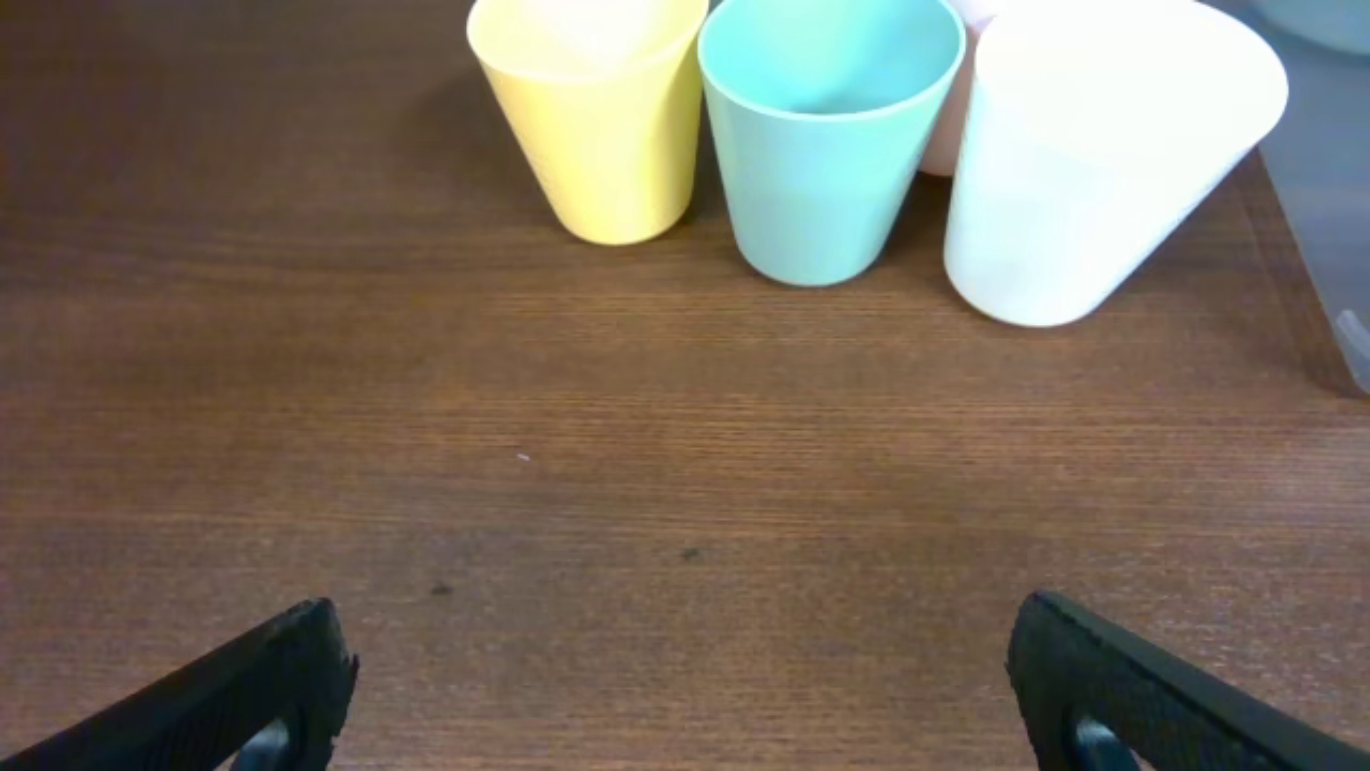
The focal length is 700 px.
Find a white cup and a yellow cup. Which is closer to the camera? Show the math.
White cup: pixel (1129, 95), depth: about 19.4 cm
Yellow cup: pixel (626, 189), depth: about 25.0 cm
Depths: 19.4 < 25.0
Answer: white cup
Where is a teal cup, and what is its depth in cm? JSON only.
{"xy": [829, 71], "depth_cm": 24.6}
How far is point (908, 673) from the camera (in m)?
0.190
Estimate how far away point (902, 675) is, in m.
0.190
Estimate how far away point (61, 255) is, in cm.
30.5
